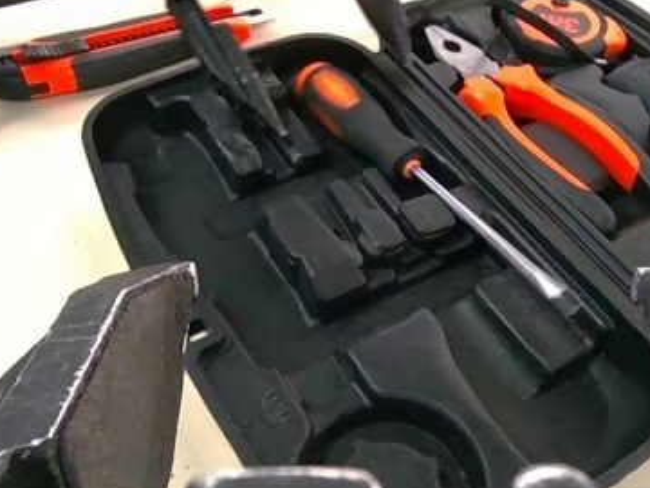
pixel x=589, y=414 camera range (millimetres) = 235
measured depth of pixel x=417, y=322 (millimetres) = 244
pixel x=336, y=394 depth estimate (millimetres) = 233
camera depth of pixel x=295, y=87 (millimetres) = 338
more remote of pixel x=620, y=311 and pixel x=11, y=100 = pixel x=11, y=100
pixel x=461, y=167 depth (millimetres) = 298
